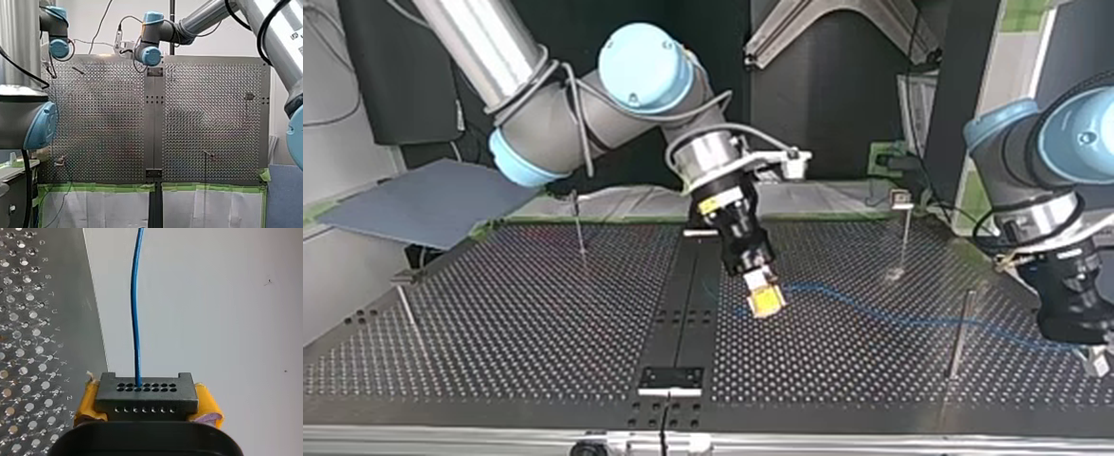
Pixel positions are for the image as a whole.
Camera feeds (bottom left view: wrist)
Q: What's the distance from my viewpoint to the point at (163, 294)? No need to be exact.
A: I'd estimate 106 centimeters.
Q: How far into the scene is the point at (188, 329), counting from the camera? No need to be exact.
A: That's 108 centimeters.
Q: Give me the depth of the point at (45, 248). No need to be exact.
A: I'd say 33 centimeters.
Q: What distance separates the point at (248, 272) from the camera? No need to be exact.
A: Approximately 120 centimeters.
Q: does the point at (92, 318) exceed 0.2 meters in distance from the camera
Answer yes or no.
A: Yes.
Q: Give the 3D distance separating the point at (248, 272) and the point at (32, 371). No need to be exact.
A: ~108 centimeters
